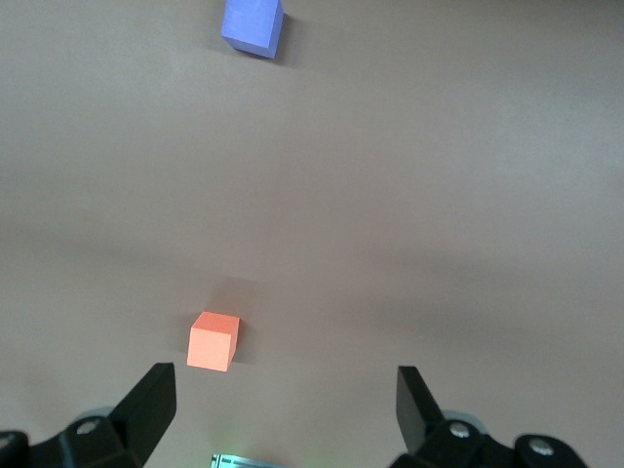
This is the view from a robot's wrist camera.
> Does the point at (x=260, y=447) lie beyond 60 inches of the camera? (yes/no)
no
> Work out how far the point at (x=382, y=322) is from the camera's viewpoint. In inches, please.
23.8
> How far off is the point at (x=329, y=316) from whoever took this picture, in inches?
23.8
